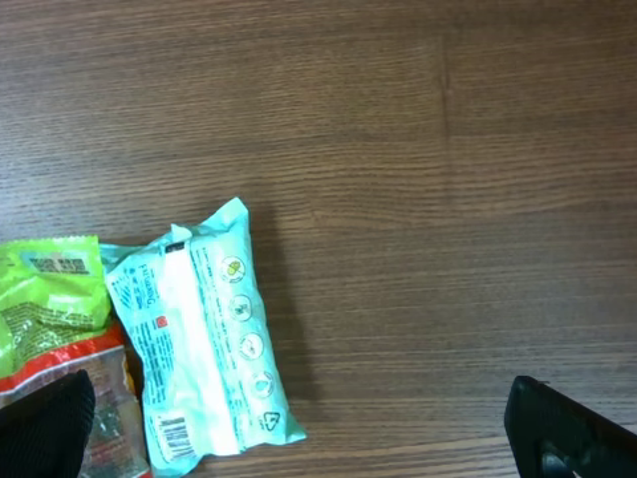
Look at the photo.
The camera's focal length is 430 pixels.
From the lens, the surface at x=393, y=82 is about 23.5 centimeters away.
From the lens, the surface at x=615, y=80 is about 23.7 centimeters away.
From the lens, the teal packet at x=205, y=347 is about 20.4 centimeters away.
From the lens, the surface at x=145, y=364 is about 20.8 centimeters away.
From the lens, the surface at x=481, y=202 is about 23.6 centimeters away.
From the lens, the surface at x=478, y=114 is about 23.6 centimeters away.
